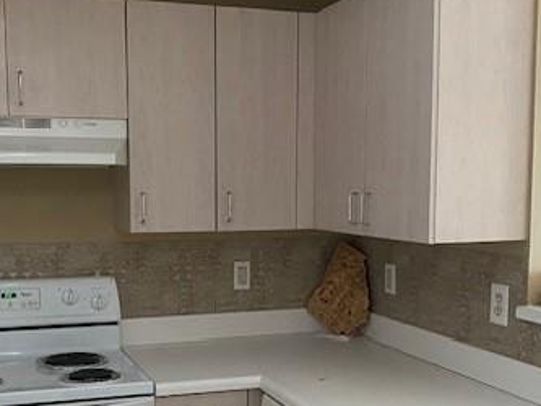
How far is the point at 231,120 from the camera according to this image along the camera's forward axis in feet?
9.29

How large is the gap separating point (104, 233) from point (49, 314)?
38 centimetres

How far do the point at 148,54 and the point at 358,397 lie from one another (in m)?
1.36

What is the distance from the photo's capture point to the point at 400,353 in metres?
2.92

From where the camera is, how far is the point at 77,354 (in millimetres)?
2731

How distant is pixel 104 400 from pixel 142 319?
68cm

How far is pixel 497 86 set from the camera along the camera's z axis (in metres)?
2.25

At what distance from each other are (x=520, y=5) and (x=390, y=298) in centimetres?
122

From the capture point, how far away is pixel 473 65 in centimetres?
221

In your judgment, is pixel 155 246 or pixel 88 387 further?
pixel 155 246

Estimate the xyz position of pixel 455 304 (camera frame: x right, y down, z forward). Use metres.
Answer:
(0.62, 0.34, 2.64)

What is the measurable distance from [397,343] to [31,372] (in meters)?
1.36

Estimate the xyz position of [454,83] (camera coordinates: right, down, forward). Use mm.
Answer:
(497, -321, 2191)

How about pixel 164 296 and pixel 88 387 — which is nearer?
pixel 88 387

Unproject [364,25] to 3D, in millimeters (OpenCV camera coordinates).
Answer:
(294, -557, 2538)

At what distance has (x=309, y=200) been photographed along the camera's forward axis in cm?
293

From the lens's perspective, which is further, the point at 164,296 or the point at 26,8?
the point at 164,296

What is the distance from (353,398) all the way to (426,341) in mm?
616

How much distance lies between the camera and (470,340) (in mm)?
2550

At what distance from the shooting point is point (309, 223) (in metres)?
2.93

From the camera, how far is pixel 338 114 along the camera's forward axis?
8.97 feet
